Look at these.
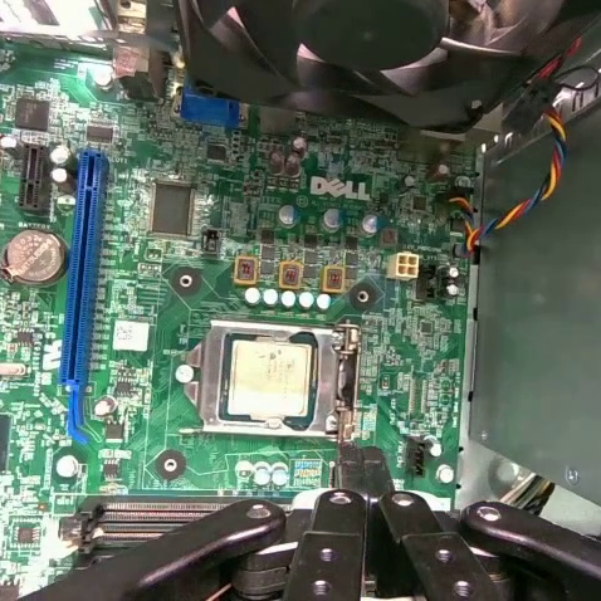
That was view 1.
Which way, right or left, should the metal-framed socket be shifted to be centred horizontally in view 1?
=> Right.
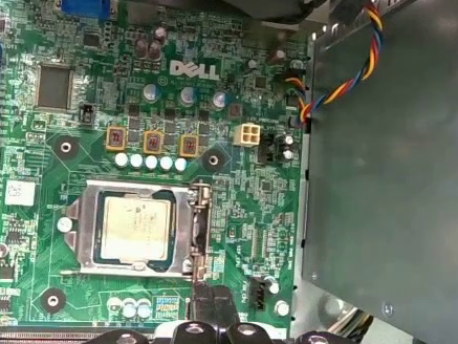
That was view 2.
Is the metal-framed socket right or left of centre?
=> Left.
